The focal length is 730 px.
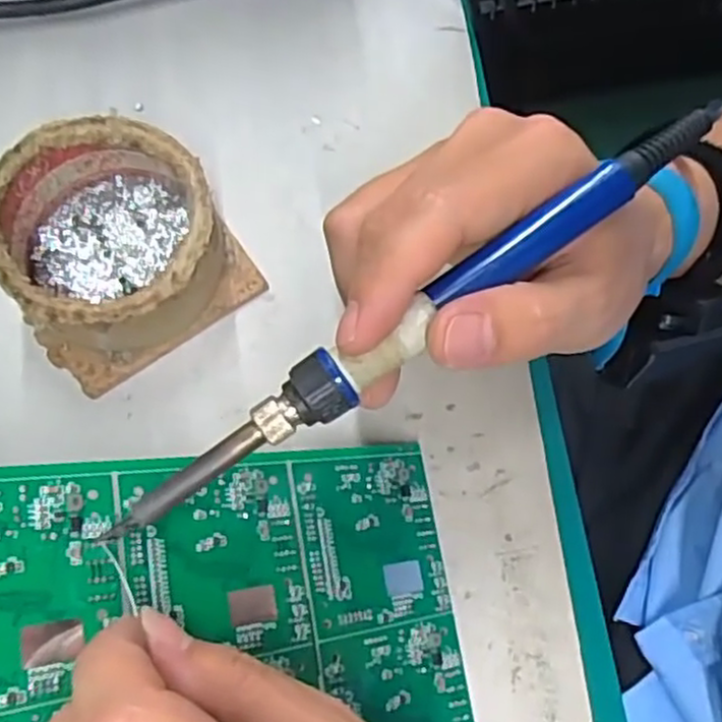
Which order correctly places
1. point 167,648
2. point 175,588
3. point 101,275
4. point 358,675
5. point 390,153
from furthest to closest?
point 390,153
point 101,275
point 358,675
point 175,588
point 167,648

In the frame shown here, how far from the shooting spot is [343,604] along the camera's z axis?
0.804ft

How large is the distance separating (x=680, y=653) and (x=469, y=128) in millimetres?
340

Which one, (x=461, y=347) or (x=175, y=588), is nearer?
(x=461, y=347)

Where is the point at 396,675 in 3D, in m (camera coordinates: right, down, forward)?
(0.012, 0.108, 0.247)

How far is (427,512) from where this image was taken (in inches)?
10.88

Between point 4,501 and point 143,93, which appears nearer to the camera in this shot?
point 4,501

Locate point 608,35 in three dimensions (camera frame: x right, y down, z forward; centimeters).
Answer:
(18.9, -24.9, 56.6)

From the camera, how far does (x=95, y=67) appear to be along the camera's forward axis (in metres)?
0.332

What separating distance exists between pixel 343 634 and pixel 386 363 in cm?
9.9

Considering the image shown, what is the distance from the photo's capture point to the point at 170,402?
0.294m

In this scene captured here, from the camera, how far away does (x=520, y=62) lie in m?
0.583

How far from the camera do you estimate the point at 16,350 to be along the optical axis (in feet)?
0.972

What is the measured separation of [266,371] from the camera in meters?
0.300

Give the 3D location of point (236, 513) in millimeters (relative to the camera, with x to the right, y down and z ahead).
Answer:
(-41, 50, 236)

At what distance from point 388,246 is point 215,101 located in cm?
17.2

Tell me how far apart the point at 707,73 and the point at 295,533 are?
61.1cm

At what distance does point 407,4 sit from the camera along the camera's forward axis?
34.8cm

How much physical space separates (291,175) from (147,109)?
73mm

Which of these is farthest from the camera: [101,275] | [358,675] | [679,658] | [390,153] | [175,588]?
[679,658]

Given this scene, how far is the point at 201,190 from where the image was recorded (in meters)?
0.273

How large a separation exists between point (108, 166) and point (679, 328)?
0.827 feet

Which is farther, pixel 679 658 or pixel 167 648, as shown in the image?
pixel 679 658
